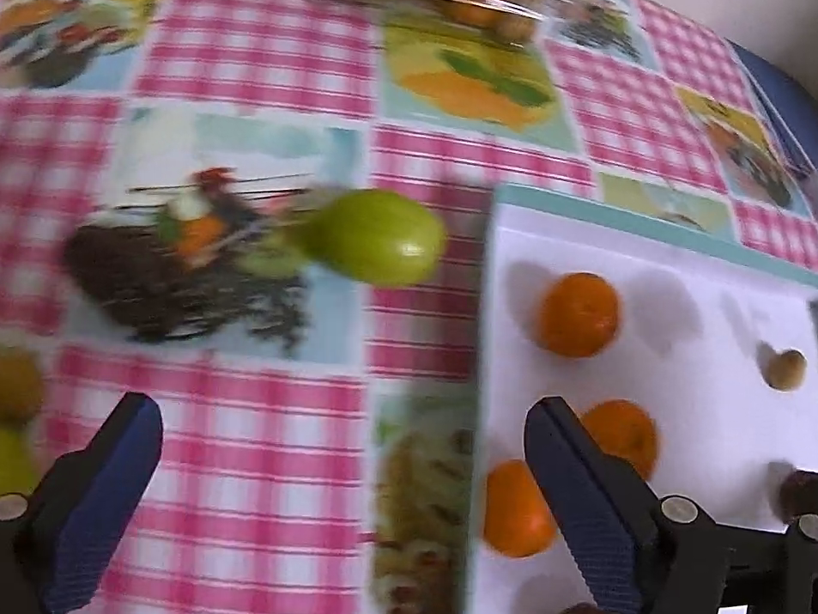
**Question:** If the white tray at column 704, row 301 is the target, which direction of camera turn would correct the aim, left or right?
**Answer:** Right.

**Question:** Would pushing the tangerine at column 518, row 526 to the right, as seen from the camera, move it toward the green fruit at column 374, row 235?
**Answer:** No.

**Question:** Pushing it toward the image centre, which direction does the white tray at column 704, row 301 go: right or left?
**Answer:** Left.

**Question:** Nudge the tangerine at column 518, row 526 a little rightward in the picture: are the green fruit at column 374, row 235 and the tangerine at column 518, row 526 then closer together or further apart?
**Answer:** Further apart.

